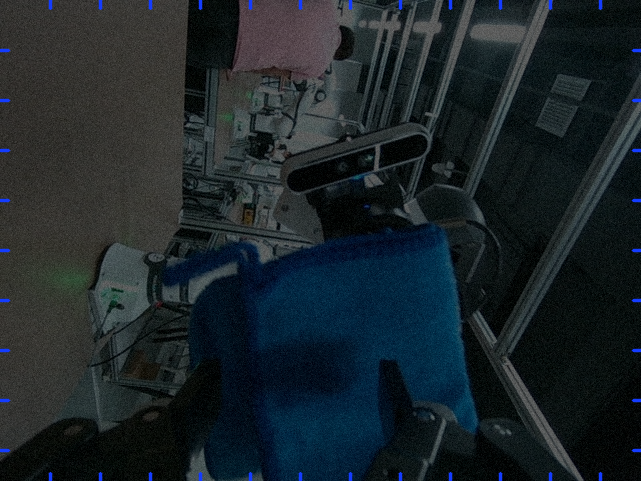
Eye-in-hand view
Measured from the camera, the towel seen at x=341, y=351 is 0.167 m away.
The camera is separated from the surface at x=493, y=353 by 1.227 m.
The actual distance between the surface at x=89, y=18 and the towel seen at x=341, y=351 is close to 0.850 m.
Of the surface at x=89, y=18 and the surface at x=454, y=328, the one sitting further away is the surface at x=89, y=18.
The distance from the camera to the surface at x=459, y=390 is 0.177 m.
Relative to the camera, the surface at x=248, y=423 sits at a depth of 0.167 m.
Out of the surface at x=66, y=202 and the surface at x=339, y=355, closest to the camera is the surface at x=339, y=355.
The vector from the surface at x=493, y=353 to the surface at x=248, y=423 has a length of 1.234 m.
